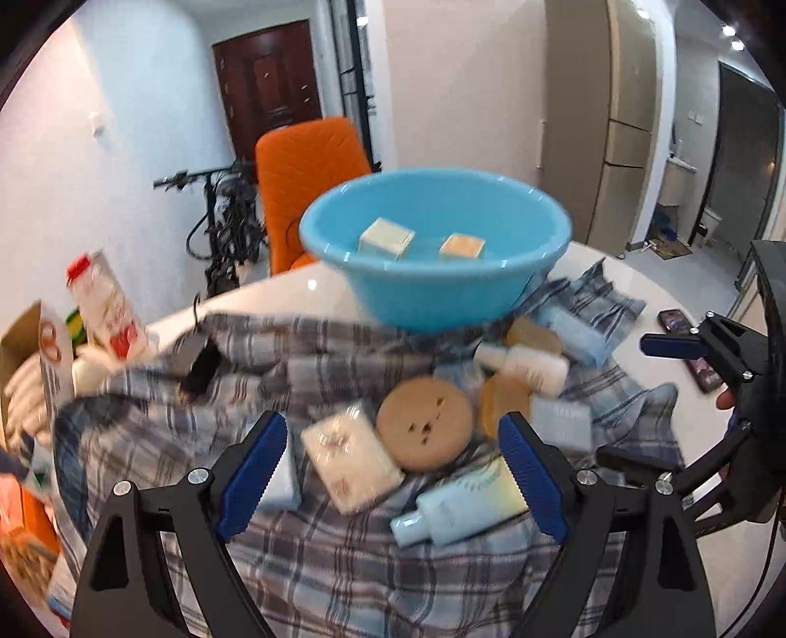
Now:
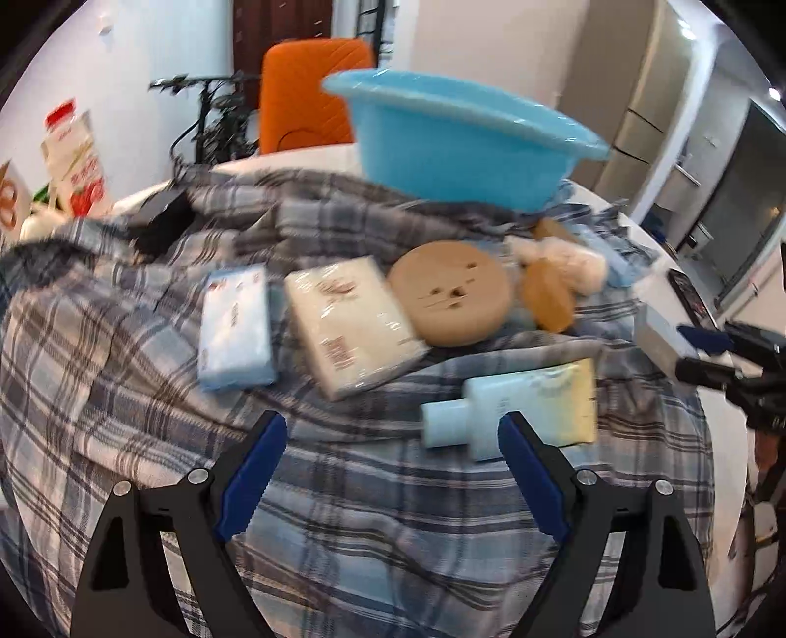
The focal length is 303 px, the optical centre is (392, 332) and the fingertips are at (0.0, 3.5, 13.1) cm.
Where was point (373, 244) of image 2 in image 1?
[364, 385]
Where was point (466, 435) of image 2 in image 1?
[427, 534]
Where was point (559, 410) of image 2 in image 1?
[487, 498]
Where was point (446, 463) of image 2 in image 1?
[417, 551]
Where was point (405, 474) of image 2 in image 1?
[391, 559]
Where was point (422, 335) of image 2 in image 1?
[401, 466]
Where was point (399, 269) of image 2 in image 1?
[383, 412]
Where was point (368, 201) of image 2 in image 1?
[356, 347]
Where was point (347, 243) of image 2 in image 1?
[343, 391]
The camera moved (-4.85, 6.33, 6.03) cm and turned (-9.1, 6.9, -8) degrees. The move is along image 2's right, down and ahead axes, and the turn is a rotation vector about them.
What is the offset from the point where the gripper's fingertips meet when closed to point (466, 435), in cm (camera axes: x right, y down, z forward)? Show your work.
Same point in image 1: (427, 534)
Lens distortion: significant, but it mostly cancels in the depth
With the camera's turn undone = (427, 534) rotated by (9.1, -6.9, 8) degrees = (366, 471)
Shift in x = 366 - 466 = -100 px
Pixels from centre = 366 - 392 = -26 px
Depth = (focal length * move right - pixels from centre * move ahead) / shift = (303 * (-4.85) - (-26) * 6.03) / (-100) = (-1469.55 - (-156.78)) / (-100) = -1312.77 / (-100) = 13.1 cm
Right of the camera: about 3.4 cm
Down from the camera: about 4.8 cm
Offset = (right, down, depth) - fingertips = (3.4, 4.8, 13.1) - (0.0, 3.5, 13.1) = (3.4, 1.3, 0.0) cm
Between the fingers? maybe
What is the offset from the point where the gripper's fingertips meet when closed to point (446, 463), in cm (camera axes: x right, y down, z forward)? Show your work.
Same point in image 1: (417, 551)
Lens distortion: significant, but it mostly cancels in the depth
With the camera's turn undone = (417, 551) rotated by (9.1, -6.9, 8) degrees = (355, 484)
Shift in x = 355 - 446 = -91 px
Pixels from centre = 355 - 392 = -37 px
Depth = (focal length * move right - pixels from centre * move ahead) / shift = (303 * (-4.85) - (-37) * 6.03) / (-91) = (-1469.55 - (-223.11)) / (-91) = -1246.44 / (-91) = 13.7 cm
Right of the camera: about 2.6 cm
Down from the camera: about 6.5 cm
Offset = (right, down, depth) - fingertips = (2.6, 6.5, 13.7) - (0.0, 3.5, 13.1) = (2.6, 3.0, 0.6) cm
Between the fingers? no
